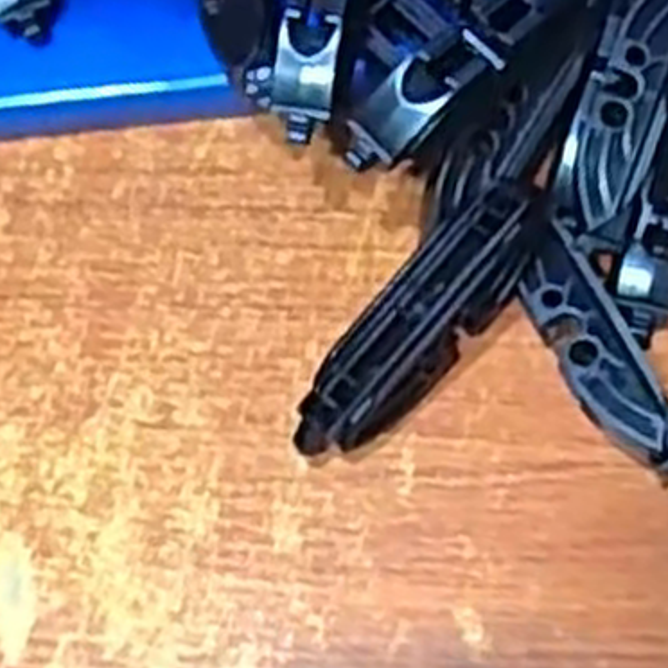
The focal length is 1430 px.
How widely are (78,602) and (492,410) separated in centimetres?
10.7

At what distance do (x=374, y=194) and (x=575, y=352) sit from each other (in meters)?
0.075

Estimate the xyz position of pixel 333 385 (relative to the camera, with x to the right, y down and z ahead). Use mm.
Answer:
(0, 12, 343)

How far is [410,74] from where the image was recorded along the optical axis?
0.344m

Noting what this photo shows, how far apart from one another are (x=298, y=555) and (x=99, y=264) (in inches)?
3.78

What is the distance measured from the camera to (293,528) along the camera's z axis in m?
0.344

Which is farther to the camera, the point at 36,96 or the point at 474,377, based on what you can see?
the point at 36,96

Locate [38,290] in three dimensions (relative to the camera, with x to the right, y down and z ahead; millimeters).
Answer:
(-77, -12, 378)

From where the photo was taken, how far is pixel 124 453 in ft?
1.166

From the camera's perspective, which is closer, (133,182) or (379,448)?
(379,448)

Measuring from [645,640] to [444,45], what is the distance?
14.7cm

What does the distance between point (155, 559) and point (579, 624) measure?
99mm

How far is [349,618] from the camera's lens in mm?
334

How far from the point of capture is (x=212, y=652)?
1.093ft

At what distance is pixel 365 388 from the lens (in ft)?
1.116

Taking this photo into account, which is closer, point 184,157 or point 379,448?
point 379,448

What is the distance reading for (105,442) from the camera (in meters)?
0.357

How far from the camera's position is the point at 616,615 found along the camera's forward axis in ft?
1.079

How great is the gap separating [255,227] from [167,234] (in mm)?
23

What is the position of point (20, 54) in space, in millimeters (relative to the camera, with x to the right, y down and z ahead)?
(-86, -76, 391)

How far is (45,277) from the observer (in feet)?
1.246
